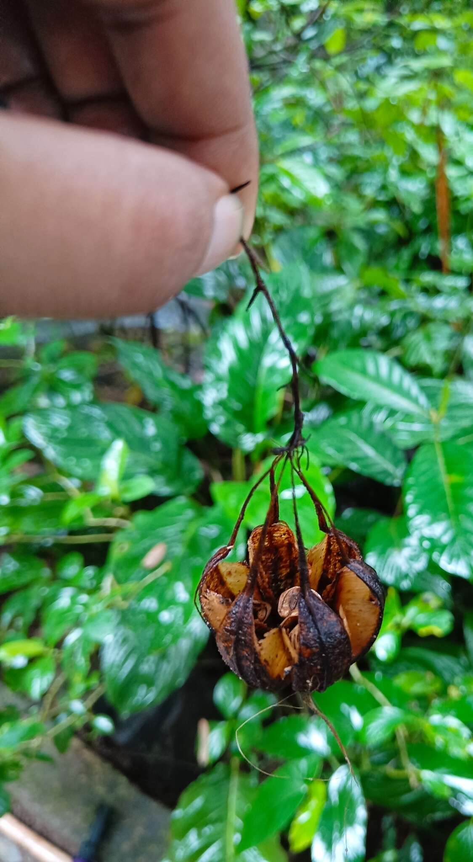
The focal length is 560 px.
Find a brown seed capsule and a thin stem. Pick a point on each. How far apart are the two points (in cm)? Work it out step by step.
Brown seed capsule: at (292, 607), depth ≈ 7.7 cm
Thin stem: at (287, 345), depth ≈ 6.9 cm
Gap across the image ≈ 3.5 cm
Depth gap = 7.7 - 6.9 = 0.8 cm
Total distance = sqrt(gap across the image^2 + depth gap^2) = sqrt(3.5^2 + 0.8^2) = 3.6 cm
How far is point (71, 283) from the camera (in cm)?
8.4
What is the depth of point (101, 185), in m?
0.083
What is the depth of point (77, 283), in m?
0.085
